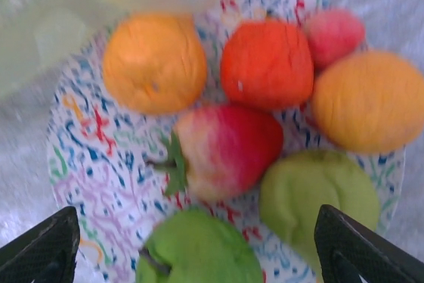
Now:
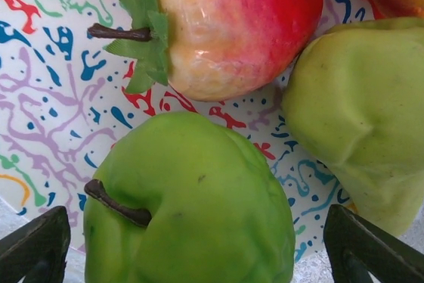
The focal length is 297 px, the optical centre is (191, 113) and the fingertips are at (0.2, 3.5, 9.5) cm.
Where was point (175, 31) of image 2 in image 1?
[188, 166]
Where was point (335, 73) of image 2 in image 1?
[277, 189]
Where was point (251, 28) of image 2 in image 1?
[227, 167]
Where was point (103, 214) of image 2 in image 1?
[147, 267]
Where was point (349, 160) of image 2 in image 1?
[292, 241]
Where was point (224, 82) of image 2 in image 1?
[215, 193]
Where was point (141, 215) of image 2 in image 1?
[167, 267]
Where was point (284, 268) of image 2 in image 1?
out of view
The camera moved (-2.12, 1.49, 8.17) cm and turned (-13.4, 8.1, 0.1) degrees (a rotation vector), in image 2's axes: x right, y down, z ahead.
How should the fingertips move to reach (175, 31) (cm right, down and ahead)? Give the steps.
Match in image 1: (188, 166)
Lens distortion: small
Without the rotation = (188, 166) rotated by (13.4, -8.1, -0.1) degrees = (146, 96)
Shift in y = 96 - 31 = 65 px
Pixels from centre = 96 - 113 = -17 px
Depth = (focal length · move down - pixels from centre · move ahead) / shift = (297 · 1.49 - (-17) · 8.17) / 65 = (442.53 - (-138.89)) / 65 = 581.42 / 65 = 8.9 cm
Right of the camera = (x - centre x) · depth / focal length = (175 - 191) · 8.9 / 297 = -0.5 cm
Down from the camera = (y - centre y) · depth / focal length = (31 - 113) · 8.9 / 297 = -2.5 cm
From the fingertips = (right, down, depth) - fingertips = (-0.5, -2.5, 8.9) - (0.2, 3.5, 9.5) = (-0.7, -6.0, -0.6) cm
Between the fingers? no
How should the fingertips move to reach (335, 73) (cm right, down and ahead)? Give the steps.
Match in image 1: (277, 189)
Lens distortion: small
Without the rotation = (277, 189) rotated by (13.4, -8.1, -0.1) degrees = (231, 117)
Shift in x = 231 - 335 = -104 px
Pixels from centre = 231 - 191 = 40 px
Depth = (focal length · move right - pixels from centre · move ahead) / shift = (297 · (-2.12) - 40 · 8.17) / (-104) = (-629.64 - 326.8) / (-104) = -956.44 / (-104) = 9.2 cm
Right of the camera = (x - centre x) · depth / focal length = (335 - 191) · 9.2 / 297 = 4.5 cm
Down from the camera = (y - centre y) · depth / focal length = (73 - 113) · 9.2 / 297 = -1.2 cm
From the fingertips = (right, down, depth) - fingertips = (4.5, -1.2, 9.2) - (0.2, 3.5, 9.5) = (4.3, -4.7, -0.3) cm
Between the fingers? no
